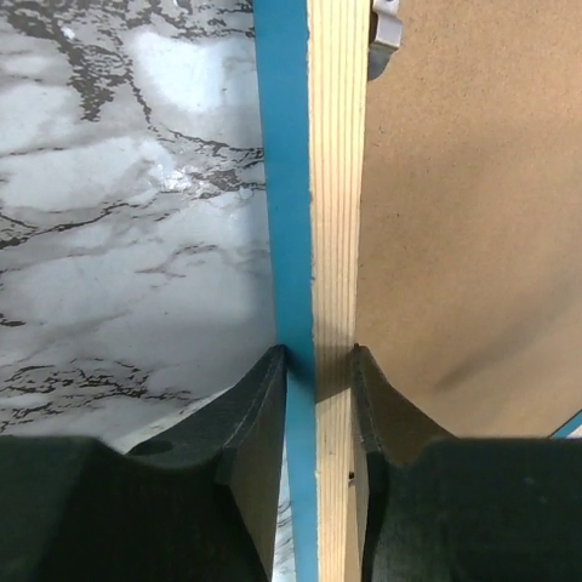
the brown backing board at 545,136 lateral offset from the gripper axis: Right: 8.3cm
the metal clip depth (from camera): 10.6cm
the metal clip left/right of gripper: Right
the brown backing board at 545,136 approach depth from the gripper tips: 7.7cm
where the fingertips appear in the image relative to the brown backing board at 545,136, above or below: Below
